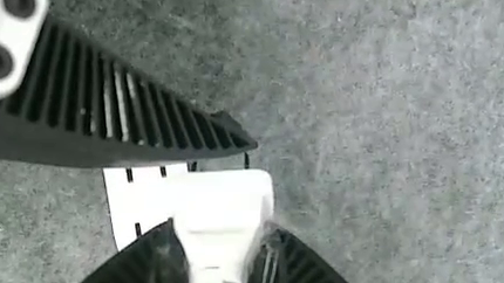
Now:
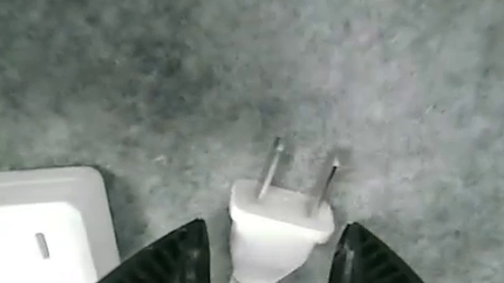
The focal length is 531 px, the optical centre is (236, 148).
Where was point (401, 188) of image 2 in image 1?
[339, 133]
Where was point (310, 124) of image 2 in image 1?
[286, 97]
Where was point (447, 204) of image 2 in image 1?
[365, 141]
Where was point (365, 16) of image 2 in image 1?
[308, 36]
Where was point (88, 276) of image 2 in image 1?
[176, 185]
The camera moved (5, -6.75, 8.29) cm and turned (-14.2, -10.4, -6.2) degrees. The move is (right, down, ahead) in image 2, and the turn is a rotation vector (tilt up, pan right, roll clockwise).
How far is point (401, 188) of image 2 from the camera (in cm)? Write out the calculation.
Match in image 1: (339, 133)
Lens distortion: small
With the camera's turn undone = (339, 133) rotated by (14.2, 10.4, 6.2) degrees = (459, 11)
Disparity in y = 11 - 188 = -177 px
Pixels from centre = 11 - 148 = -137 px
Depth = (focal length * move down - pixels from centre * move ahead) / disparity = (531 * (-6.75) - (-137) * 8.29) / (-177) = (-3584.25 - (-1135.73)) / (-177) = -2448.52 / (-177) = 13.8 cm
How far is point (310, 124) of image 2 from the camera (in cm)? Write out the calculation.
Match in image 1: (286, 97)
Lens distortion: small
With the camera's turn undone = (286, 97) rotated by (14.2, 10.4, 6.2) degrees = (406, -35)
Disparity in y = -35 - 124 = -159 px
Pixels from centre = -35 - 148 = -183 px
Depth = (focal length * move down - pixels from centre * move ahead) / disparity = (531 * (-6.75) - (-183) * 8.29) / (-159) = (-3584.25 - (-1517.07)) / (-159) = -2067.18 / (-159) = 13.0 cm
